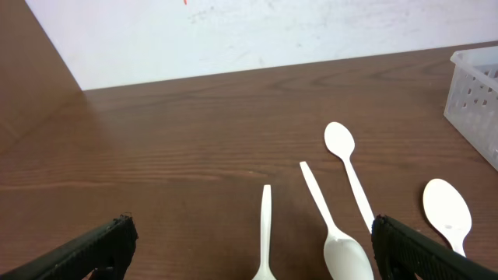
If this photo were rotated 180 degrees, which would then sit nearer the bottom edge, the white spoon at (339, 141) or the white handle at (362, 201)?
The white spoon.
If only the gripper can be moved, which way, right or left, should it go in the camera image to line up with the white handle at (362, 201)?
Right.
